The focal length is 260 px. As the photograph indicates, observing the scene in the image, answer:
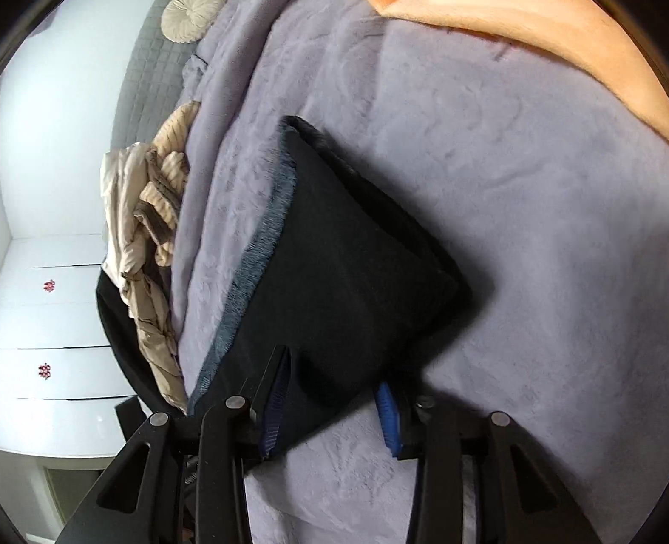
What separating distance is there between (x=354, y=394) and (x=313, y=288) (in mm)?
58

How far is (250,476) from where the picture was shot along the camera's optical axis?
0.849ft

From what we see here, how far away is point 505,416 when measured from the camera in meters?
0.06

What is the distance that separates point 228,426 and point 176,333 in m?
0.67

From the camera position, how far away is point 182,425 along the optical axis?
65 millimetres

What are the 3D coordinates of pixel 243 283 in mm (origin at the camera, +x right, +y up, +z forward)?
(-78, -9, 214)

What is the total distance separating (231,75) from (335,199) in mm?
245

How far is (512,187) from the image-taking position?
0.07 m

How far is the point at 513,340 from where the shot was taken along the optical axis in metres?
0.06

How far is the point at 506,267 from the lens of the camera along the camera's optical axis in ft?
0.22

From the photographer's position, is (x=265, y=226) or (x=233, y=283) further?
(x=233, y=283)

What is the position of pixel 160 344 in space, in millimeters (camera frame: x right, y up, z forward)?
(-465, -188, 566)

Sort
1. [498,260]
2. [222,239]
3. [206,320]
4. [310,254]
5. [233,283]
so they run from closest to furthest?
1. [498,260]
2. [310,254]
3. [233,283]
4. [222,239]
5. [206,320]

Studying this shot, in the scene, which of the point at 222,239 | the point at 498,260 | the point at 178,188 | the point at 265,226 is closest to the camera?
the point at 498,260

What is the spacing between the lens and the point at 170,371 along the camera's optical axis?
1.957ft

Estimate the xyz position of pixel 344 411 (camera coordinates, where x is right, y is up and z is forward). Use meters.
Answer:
(0.006, -0.072, 0.121)

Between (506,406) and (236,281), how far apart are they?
0.22 metres

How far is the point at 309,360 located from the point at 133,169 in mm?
651

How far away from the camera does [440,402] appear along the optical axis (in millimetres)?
72

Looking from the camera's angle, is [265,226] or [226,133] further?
[226,133]

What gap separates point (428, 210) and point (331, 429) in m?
0.12

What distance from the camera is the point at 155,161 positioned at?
1.549 feet

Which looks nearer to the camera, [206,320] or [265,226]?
[265,226]
